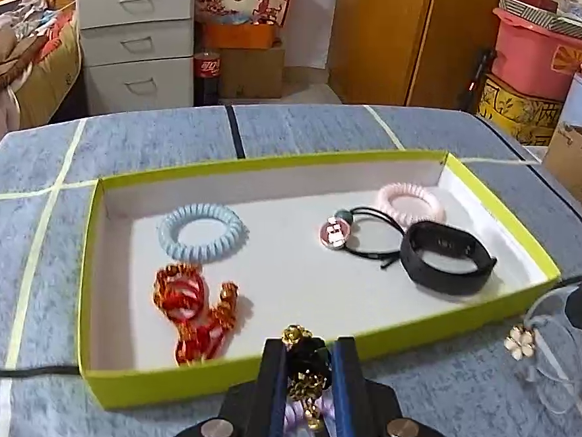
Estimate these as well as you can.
<question>From this camera angle, which side of the light blue coil should you avoid searching to find the black wristband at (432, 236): left or right? Format: JSON</question>
<answer>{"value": "left"}</answer>
<question>Approaching the round charm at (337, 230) to sweep it apart from the light blue coil: come at it from the right or left, in camera terms? Format: JSON</question>
<answer>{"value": "left"}</answer>
<question>To move the black wristband onto the spot of the round charm by the shortest path, which way does it go in the image, left or right? Format: JSON</question>
<answer>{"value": "left"}</answer>
